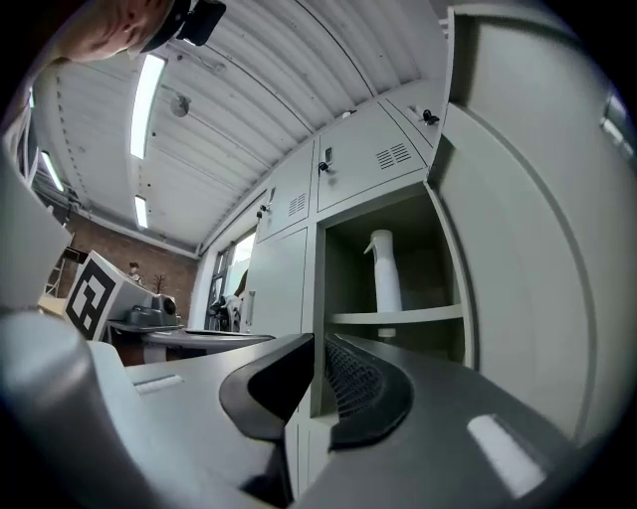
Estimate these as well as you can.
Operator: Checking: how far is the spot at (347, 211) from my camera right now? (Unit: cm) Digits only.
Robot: 31.2
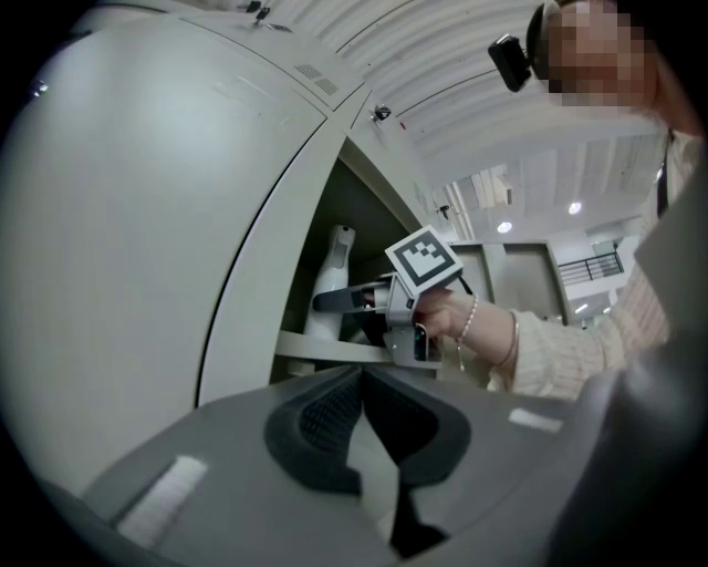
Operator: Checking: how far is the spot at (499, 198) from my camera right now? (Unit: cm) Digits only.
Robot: 339.7
